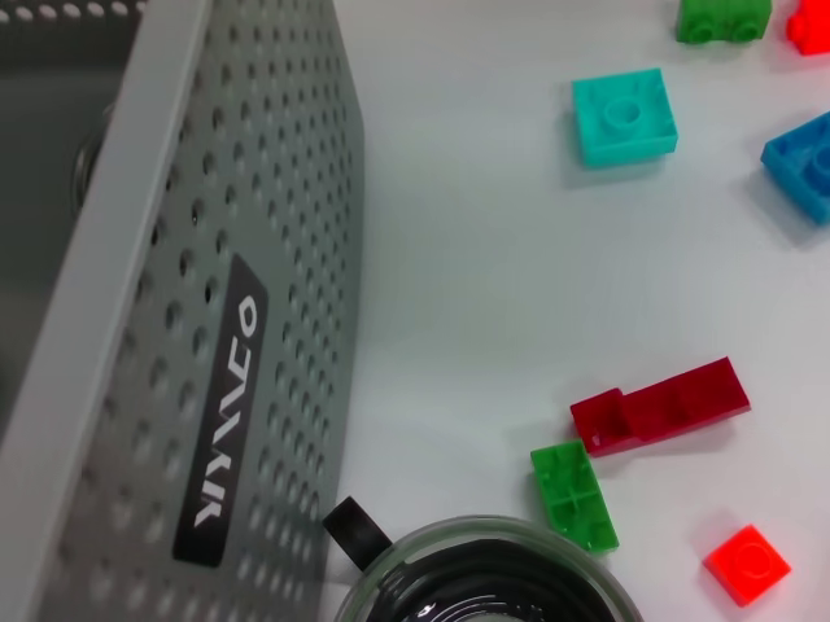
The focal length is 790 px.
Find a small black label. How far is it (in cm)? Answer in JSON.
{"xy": [200, 541], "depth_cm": 14.2}
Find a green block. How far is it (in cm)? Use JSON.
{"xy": [568, 486], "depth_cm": 22.8}
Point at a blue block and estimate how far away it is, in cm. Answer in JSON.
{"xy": [627, 126], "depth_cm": 27.7}
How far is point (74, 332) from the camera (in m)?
0.099
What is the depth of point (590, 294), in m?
0.263
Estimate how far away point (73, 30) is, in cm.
31.1
